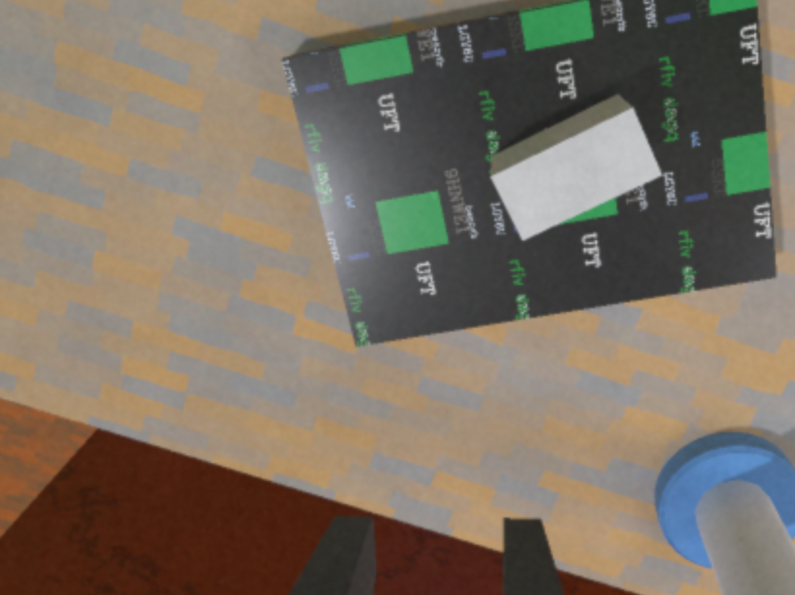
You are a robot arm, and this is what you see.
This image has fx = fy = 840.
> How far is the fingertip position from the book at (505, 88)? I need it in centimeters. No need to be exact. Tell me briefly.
The book at (505, 88) lies roughly 31 cm from the fingertips.
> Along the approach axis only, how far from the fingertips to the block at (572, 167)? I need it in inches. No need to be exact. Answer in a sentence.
To be level with the block at (572, 167), the gripper must still advance 10 in.
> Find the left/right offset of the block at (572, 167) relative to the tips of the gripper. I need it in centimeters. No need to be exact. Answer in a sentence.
Centering the tool tip on the block at (572, 167) calls for a sideways translation of 5 cm right.
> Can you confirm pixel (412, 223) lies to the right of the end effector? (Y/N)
N.
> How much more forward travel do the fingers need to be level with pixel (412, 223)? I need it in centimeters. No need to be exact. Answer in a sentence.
The fingertips would draw even with pixel (412, 223) after a forward move of 30 cm.
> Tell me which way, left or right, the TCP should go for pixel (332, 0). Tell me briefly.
To grasp pixel (332, 0), the jaws have to slide left.
